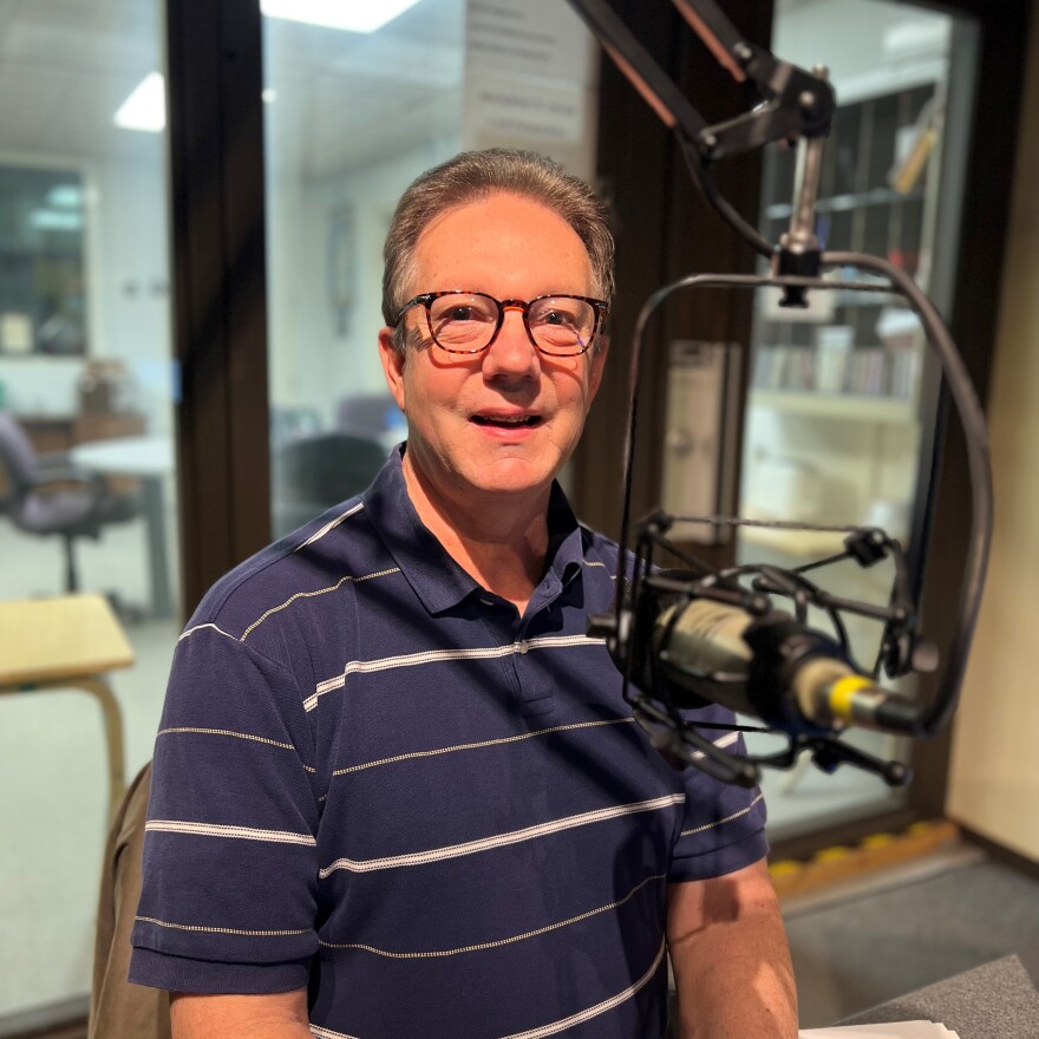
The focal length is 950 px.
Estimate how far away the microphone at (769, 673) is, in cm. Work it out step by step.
Edges: (656, 620), (909, 723)
Actual size across the view ~ 12.1 cm
Size in the image = sqrt((909 - 656)**2 + (723 - 620)**2) = 273 px
Depth = focal length * actual size / size in the image = 950 * 12.1 / 273 = 42.1 cm
